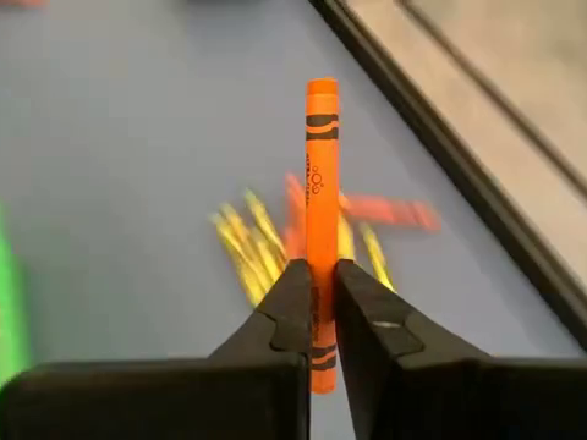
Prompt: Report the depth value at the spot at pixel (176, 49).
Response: 35.9 centimetres.

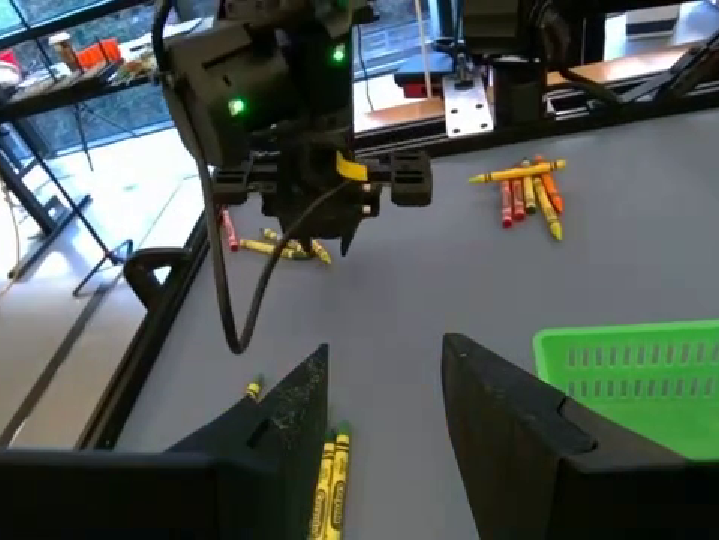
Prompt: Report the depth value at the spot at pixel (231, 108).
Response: 28.0 centimetres.

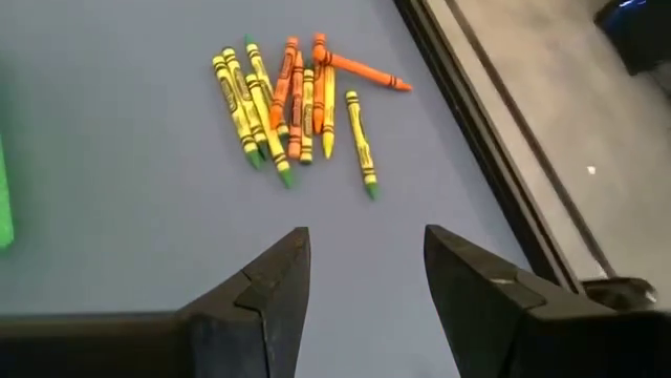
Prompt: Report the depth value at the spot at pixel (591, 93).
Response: 185.9 centimetres.

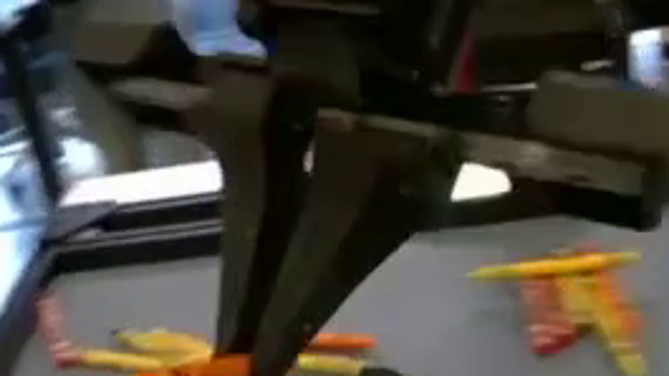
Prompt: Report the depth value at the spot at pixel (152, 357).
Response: 48.8 centimetres.

